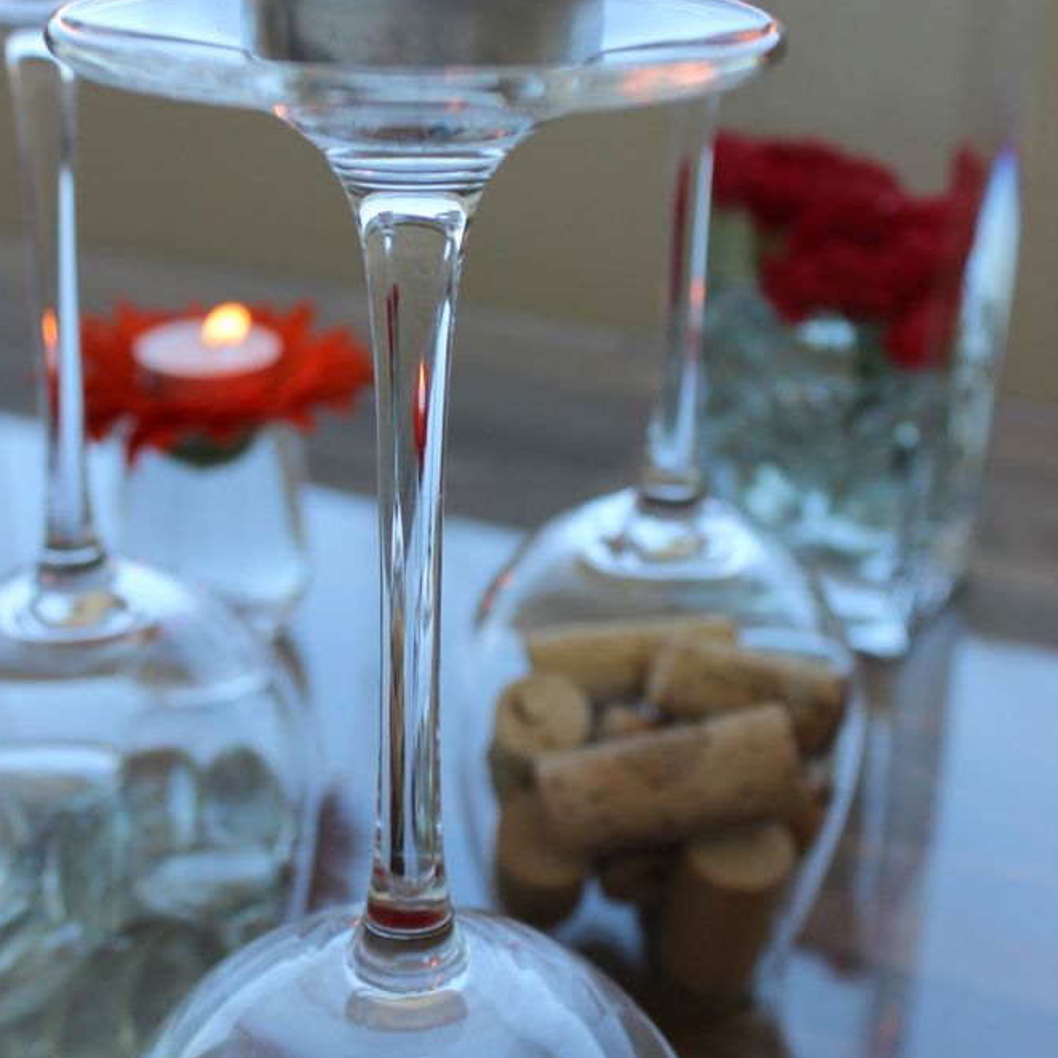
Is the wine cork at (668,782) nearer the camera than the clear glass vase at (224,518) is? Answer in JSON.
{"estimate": true}
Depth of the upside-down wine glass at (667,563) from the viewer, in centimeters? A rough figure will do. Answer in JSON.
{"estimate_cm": 52}
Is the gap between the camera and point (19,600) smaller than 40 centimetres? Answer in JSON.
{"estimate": false}
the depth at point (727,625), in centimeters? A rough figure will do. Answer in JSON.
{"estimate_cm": 51}
